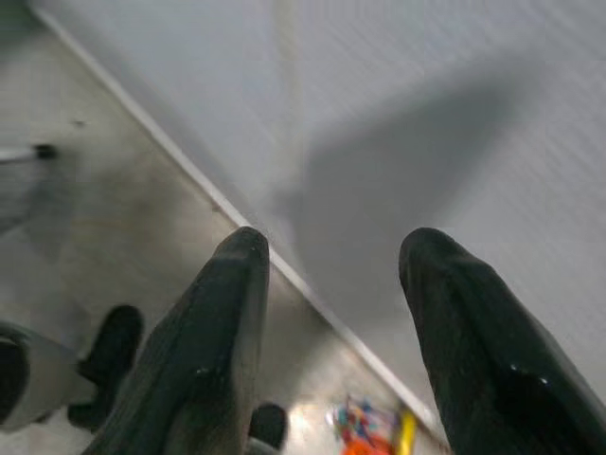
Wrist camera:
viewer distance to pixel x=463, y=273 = 7 cm
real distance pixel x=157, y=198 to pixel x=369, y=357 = 51 cm
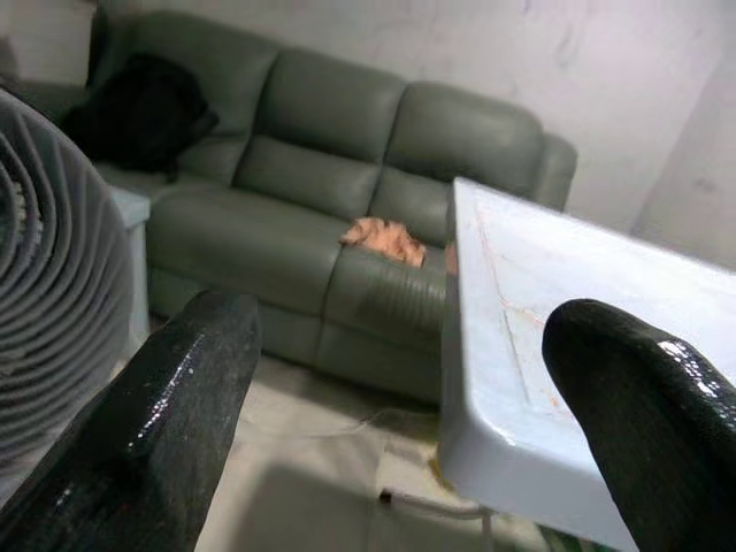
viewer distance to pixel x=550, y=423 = 26 cm
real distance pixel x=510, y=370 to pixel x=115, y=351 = 28 cm
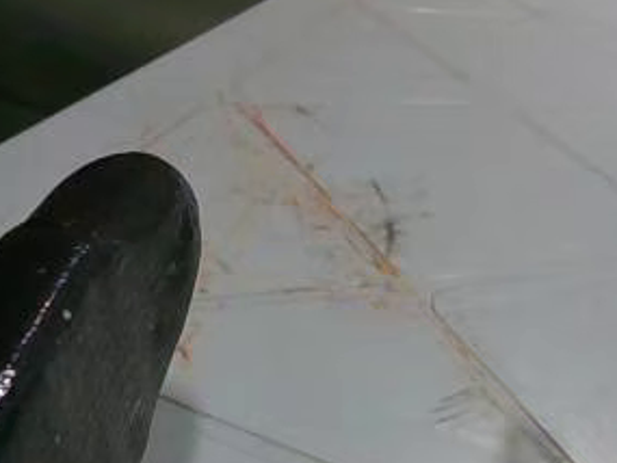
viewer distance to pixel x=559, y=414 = 21 cm
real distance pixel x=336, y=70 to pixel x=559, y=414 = 20 cm
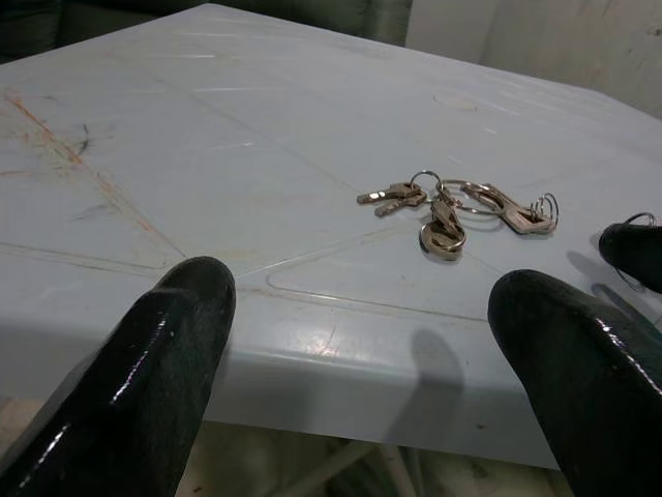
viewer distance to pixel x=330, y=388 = 14 cm
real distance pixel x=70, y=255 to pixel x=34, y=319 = 3 cm
